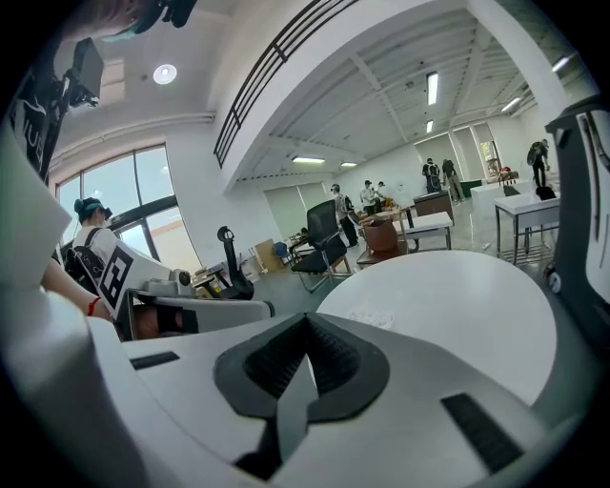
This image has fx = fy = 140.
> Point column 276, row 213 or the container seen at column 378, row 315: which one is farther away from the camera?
point column 276, row 213
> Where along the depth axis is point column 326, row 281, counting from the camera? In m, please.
1.99
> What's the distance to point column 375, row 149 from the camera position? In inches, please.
183
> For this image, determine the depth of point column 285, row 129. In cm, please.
236
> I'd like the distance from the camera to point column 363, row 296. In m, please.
0.35
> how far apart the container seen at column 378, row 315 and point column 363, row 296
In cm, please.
8
